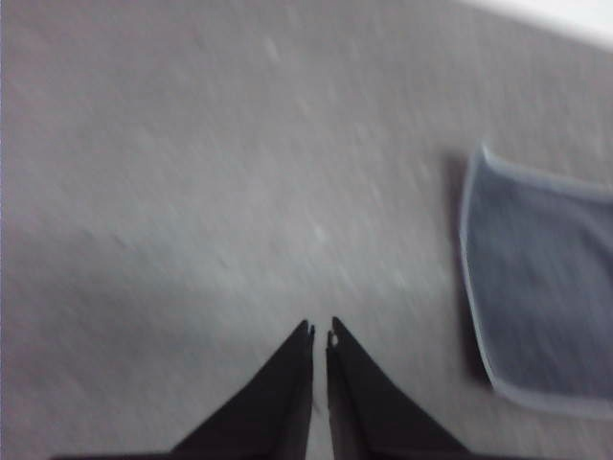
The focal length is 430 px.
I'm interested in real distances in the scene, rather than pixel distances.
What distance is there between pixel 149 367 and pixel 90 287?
68 millimetres

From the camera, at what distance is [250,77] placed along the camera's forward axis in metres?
0.443

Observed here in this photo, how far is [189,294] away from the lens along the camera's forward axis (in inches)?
12.20

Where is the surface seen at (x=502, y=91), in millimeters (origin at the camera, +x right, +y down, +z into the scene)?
(237, -178, 566)

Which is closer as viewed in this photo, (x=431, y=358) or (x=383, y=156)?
(x=431, y=358)

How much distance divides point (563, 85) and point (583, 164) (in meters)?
0.153

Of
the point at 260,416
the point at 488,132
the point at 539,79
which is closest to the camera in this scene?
the point at 260,416

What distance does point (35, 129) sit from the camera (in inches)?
13.49

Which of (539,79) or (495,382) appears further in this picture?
(539,79)

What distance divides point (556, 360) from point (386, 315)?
0.152 m

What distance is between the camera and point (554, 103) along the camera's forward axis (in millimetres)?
588

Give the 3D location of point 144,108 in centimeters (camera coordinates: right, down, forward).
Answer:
(-15.3, -10.6, 38.3)

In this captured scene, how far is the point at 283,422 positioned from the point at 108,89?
0.387 meters

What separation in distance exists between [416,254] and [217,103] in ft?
0.763

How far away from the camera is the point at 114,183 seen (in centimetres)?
33.9

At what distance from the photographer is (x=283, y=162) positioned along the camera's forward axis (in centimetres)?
39.9

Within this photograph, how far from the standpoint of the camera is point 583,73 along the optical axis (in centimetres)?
65.9

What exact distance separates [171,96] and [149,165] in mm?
82

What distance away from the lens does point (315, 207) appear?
38.3 cm

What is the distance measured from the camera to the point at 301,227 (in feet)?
1.205

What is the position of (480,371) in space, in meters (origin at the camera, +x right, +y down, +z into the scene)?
(0.127, 0.112, 0.344)

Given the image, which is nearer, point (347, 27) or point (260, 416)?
point (260, 416)

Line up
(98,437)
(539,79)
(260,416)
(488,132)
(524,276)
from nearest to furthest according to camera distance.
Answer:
(260,416) → (98,437) → (524,276) → (488,132) → (539,79)
